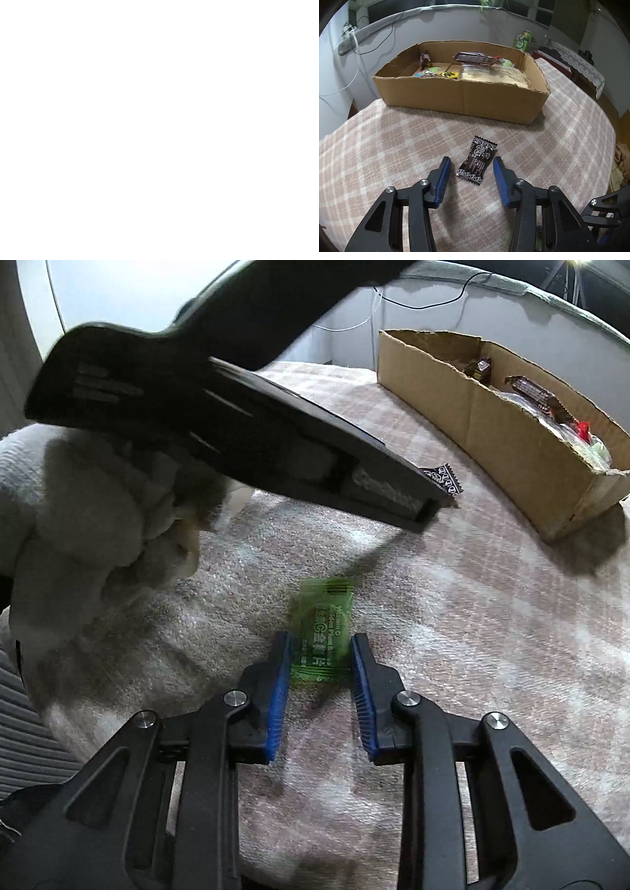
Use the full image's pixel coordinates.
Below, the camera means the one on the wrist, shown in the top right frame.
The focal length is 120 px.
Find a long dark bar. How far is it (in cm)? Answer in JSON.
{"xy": [472, 57], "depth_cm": 16.4}
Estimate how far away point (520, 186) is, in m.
0.072
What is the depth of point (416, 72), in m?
0.232
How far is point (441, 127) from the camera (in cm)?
15.7
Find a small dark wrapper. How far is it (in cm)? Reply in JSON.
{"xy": [425, 58], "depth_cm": 19.8}
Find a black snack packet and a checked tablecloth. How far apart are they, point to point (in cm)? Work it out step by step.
Black snack packet: pixel (477, 161), depth ≈ 12.4 cm
Checked tablecloth: pixel (377, 147), depth ≈ 13.0 cm
Difference across the image ≈ 14.1 cm
Depth difference = 13.0 - 12.4 = 0.6 cm
Straight-line distance = √(difference across the image² + depth difference²) = √(14.1² + 0.6²) = 14.1 cm
